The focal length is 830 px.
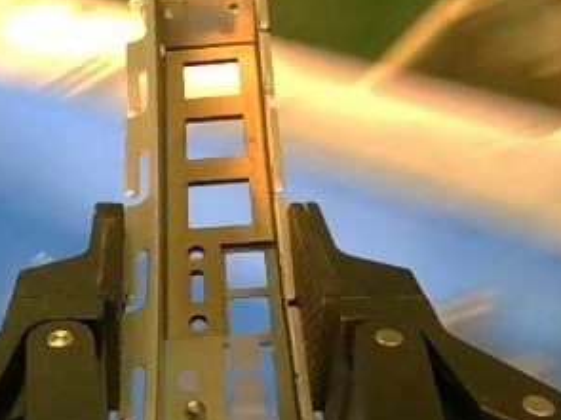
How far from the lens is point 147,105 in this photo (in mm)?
171

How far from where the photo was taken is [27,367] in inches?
4.29

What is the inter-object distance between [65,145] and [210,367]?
348 mm

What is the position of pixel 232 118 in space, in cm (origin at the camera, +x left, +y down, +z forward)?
(1.1, -1.9, 17.7)

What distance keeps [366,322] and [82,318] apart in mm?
42

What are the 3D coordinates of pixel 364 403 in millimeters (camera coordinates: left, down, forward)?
(-10, 24, 106)

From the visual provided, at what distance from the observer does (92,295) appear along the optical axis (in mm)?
129

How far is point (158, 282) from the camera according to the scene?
0.488 ft

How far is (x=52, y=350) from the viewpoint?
0.370 ft

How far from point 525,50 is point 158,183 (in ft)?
4.475

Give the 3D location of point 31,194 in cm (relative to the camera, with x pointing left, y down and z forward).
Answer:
(15.2, -0.9, 49.0)

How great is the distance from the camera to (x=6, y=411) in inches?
4.30

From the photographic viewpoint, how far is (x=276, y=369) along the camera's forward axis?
0.472 feet

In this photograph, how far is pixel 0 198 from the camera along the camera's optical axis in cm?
49.4

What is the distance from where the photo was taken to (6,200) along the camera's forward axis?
49.2 cm
